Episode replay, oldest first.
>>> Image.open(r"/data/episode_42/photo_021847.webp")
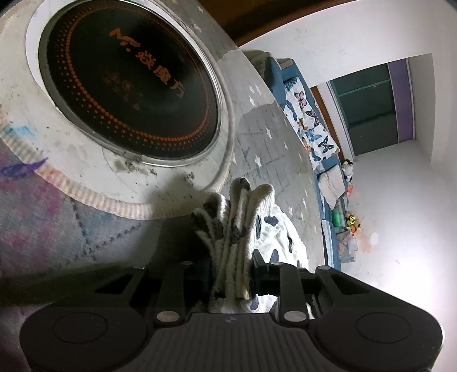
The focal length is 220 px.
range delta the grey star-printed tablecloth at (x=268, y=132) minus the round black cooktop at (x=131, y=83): 25 cm
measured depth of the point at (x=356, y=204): 309 cm
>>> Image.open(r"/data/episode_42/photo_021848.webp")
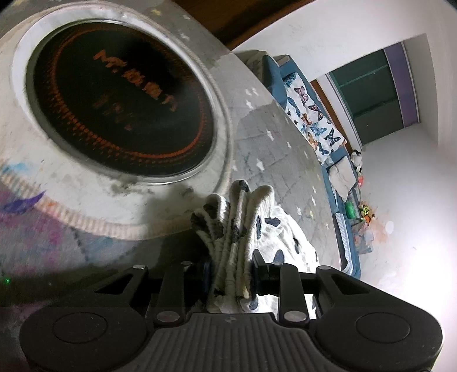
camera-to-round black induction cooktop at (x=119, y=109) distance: 16 cm
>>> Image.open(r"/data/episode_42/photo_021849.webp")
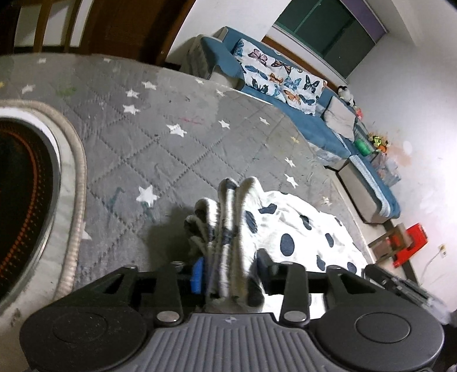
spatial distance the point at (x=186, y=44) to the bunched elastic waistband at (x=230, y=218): 204 cm
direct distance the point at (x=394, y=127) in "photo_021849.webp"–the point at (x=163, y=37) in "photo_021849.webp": 307 cm
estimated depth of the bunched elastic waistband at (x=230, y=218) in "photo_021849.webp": 14 cm
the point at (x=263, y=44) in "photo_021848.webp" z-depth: 174 cm
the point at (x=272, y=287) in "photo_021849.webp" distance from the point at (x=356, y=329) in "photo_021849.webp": 5 cm
